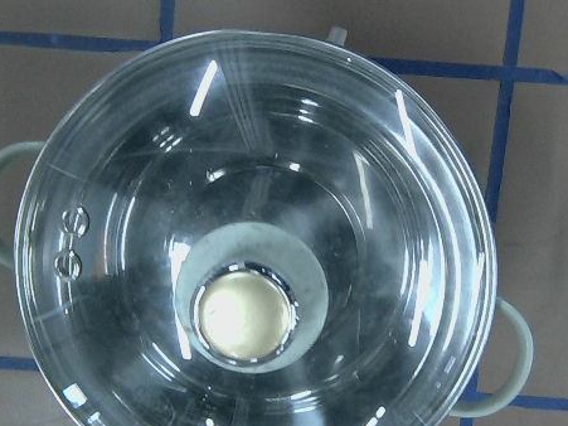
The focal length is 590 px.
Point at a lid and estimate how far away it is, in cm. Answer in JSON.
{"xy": [257, 265], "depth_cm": 24.0}
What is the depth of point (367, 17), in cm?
40.3
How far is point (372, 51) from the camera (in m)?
0.406
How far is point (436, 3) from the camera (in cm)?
40.1
